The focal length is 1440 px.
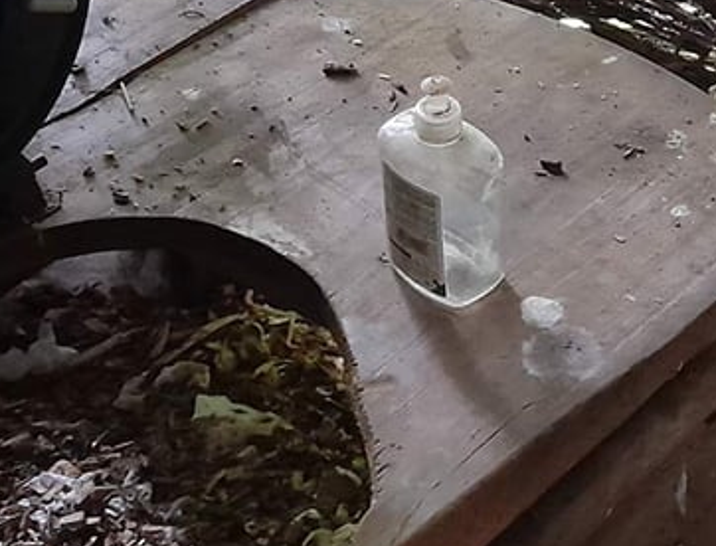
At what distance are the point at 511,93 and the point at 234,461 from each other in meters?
0.34

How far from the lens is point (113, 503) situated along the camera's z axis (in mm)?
985

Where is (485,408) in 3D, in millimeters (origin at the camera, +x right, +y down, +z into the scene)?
(75, 80, 859)

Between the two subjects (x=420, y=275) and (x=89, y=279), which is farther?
(x=89, y=279)

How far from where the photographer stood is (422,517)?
31.7 inches

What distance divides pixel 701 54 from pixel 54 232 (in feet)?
2.71

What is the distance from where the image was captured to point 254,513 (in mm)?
966

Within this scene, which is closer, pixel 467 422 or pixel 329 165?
pixel 467 422

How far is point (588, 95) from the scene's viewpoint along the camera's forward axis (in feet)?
3.52

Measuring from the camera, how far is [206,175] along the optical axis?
1.04 m

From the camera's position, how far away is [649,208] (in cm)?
98

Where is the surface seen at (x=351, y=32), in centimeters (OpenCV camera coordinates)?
(-1, -19, 116)

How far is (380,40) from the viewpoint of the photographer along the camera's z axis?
1.15m

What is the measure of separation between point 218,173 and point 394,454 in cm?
30

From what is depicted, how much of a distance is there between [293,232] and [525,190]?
162mm

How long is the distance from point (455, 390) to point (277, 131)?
296 millimetres

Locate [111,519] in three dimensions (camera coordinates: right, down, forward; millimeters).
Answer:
(-167, 167, 972)

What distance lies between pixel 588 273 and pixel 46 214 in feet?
1.25

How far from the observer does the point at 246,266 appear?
1.01 metres

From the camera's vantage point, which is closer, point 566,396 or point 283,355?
point 566,396

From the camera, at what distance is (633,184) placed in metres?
1.00
